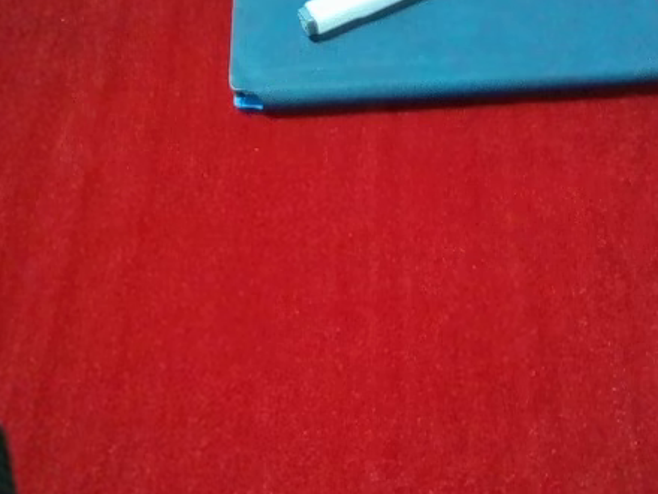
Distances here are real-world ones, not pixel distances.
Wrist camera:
[request] What distance is there between point (x=220, y=208) and point (x=619, y=487)? Reply in plain English.
[reply] Best guess: 20.6 cm.
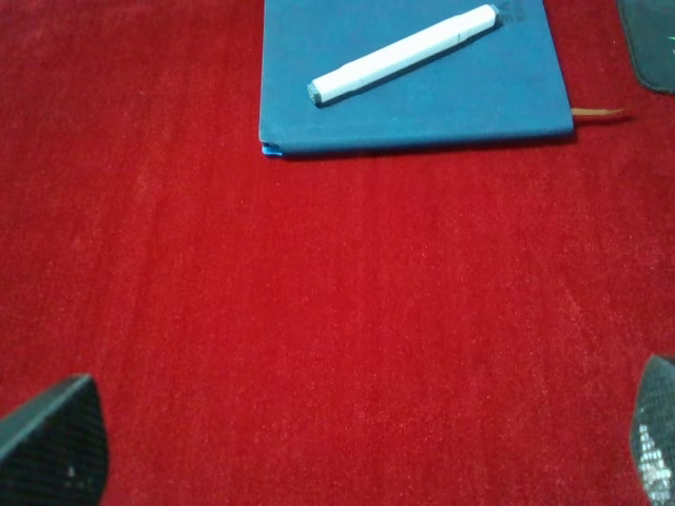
[request] What distance is there between point (x=261, y=155) and point (x=165, y=328)? Reply in plain English.
[reply] Best guess: 13.8 cm.
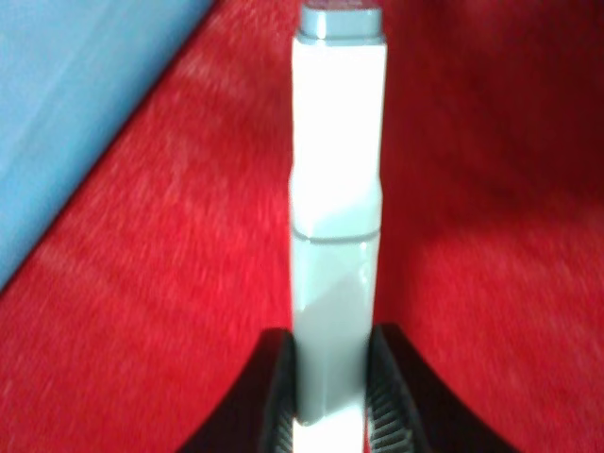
[request] What distance is there between point (x=497, y=409) and point (x=261, y=50)? Reply in plain English.
[reply] Best guess: 13.9 cm.
